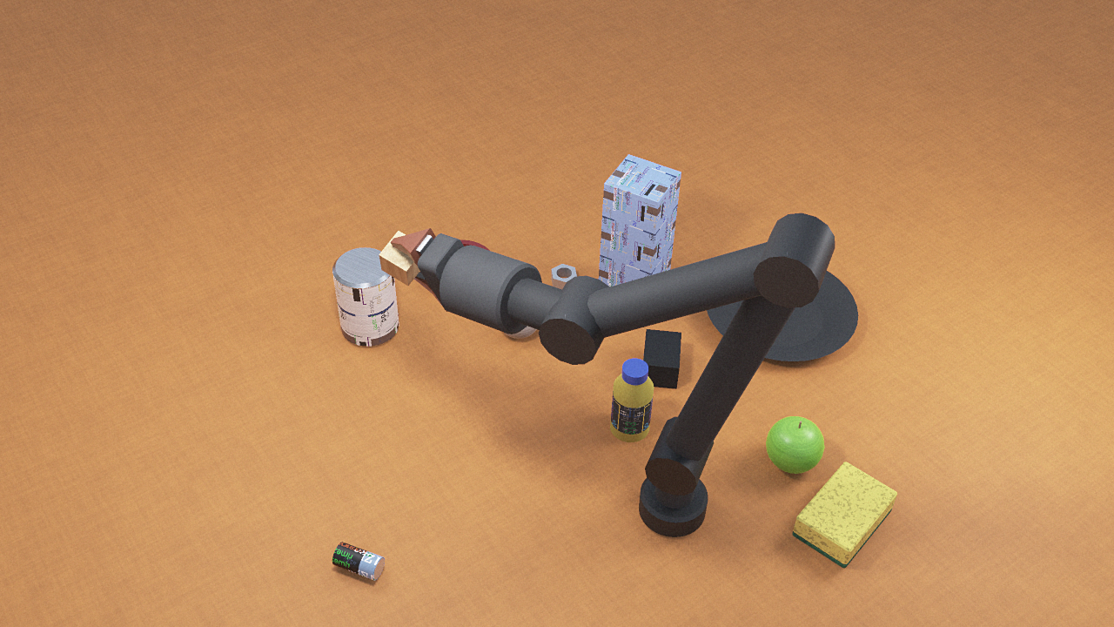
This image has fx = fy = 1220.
How far into the scene is the battery at 358,561, counting from the camera in metres? No need to be exact. Leave out the unit.
1.3
Which is the more faraway one, the bottle at 632,401 or the spot at 340,158?
spot at 340,158
Is the can at 365,298 at a shallower depth than the spot at 700,420?
No.
